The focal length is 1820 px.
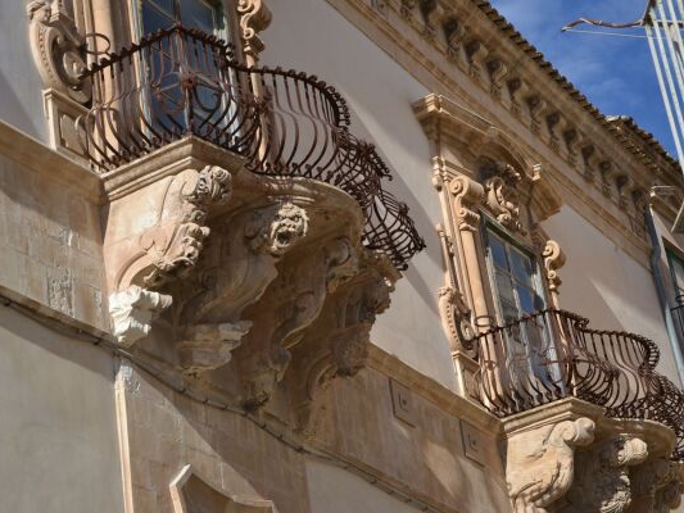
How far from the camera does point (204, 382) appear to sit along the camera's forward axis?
10005 millimetres

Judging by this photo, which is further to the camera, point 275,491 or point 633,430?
point 633,430

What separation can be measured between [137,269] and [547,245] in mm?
6895

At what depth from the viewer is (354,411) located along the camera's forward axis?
11.8 metres

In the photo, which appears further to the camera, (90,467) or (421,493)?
(421,493)

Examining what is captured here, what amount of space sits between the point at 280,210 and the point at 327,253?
68cm

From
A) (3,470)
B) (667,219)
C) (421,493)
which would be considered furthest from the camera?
(667,219)

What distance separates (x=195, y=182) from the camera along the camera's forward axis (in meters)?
9.42

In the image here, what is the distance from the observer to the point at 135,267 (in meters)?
9.50

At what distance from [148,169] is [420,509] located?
3.74 m

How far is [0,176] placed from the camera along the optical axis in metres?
9.14

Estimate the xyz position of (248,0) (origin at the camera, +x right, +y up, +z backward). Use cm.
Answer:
(-61, 167, -1187)

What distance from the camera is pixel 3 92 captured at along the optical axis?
9.47 metres

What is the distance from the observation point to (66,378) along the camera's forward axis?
901 centimetres

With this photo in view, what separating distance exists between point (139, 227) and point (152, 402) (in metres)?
0.92

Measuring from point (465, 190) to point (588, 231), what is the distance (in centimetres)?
375

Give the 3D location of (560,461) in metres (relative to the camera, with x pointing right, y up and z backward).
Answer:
(1.61, -1.51, -13.44)

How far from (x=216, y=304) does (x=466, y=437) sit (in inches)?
150

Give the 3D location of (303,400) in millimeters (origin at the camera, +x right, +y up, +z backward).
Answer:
(-232, -870, -10984)

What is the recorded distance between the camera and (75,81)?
10.0 meters

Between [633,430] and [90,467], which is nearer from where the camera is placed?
[90,467]

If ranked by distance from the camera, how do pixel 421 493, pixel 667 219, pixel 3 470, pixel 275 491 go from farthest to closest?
pixel 667 219, pixel 421 493, pixel 275 491, pixel 3 470

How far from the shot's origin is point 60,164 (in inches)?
374
